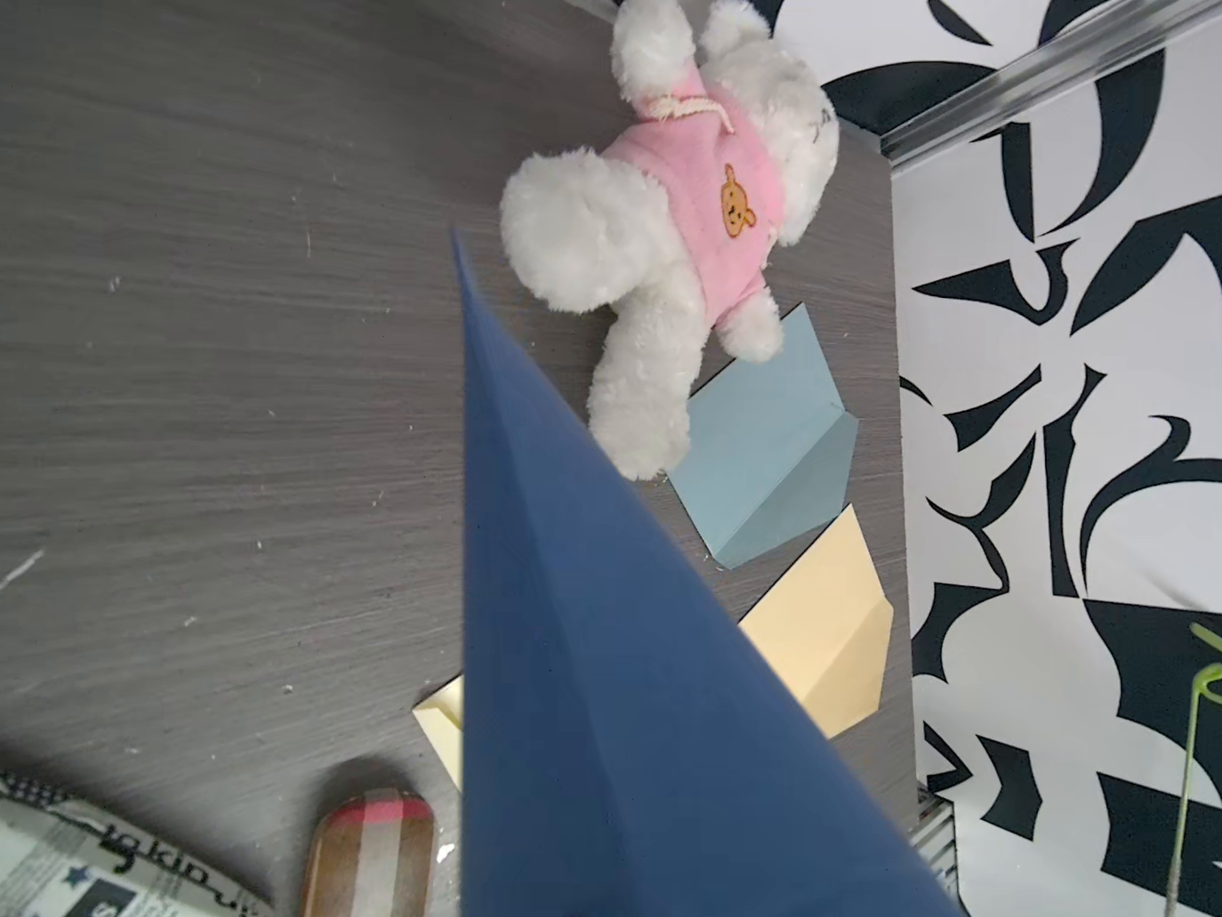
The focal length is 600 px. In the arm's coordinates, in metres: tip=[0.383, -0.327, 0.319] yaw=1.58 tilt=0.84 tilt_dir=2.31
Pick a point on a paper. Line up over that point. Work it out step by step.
Paper: pixel (764, 472)
Spot straight below the gripper: (339, 637)
Gap right in the image ≈ 0.325 m
Gap up in the image ≈ 0.107 m
Image right, in the arm's axes = (cos(yaw), sin(yaw)) = (cos(1.58), sin(1.58)) = (-0.009, 1.000)
Image up, in the arm's axes = (-sin(yaw), cos(yaw)) = (-1.000, -0.009)
Move = gap right · image right + gap up · image up = 0.325 · (-0.009, 1.000) + 0.107 · (-1.000, -0.009) = (-0.110, 0.324) m
Goal = tip + move = (0.383, -0.327) + (-0.110, 0.324) = (0.273, -0.003) m
Distance to move = √((-0.110)² + 0.324²) = 0.342 m
Lined up before moving (within 0.02 m)? 0.342 ≥ 0.02, so no
